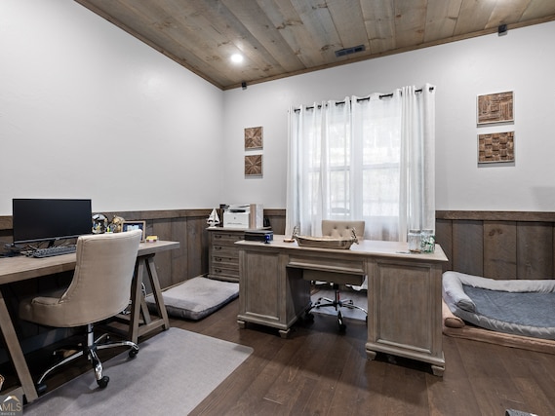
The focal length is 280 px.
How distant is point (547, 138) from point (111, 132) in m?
4.57

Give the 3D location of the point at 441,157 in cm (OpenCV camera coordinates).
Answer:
(195, -61, 337)

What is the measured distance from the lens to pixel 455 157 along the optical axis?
3313 mm

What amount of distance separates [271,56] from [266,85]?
67 centimetres

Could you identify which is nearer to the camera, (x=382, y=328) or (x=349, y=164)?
(x=382, y=328)

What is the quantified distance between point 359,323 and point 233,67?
12.0 feet

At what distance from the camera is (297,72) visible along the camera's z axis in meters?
4.09

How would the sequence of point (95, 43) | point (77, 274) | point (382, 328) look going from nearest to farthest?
point (77, 274), point (382, 328), point (95, 43)

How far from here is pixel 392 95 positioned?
3468 mm

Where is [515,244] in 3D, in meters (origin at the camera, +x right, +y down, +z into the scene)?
(2.58, 0.39, 3.07)

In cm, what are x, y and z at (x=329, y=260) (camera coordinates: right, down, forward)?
(41, 42, 221)

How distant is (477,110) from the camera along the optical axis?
10.5 feet

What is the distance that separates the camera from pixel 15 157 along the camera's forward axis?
215cm

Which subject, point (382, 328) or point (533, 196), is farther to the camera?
point (533, 196)

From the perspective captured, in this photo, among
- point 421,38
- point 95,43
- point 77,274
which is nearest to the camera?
point 77,274

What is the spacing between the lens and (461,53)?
328cm

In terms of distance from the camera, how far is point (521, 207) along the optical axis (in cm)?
307

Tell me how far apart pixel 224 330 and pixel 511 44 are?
424cm

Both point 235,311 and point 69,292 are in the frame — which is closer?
point 69,292

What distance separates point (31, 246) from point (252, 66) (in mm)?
3306

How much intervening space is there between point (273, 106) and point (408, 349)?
356cm

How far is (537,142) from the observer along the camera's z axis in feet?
9.86

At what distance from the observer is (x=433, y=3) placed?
8.83 feet
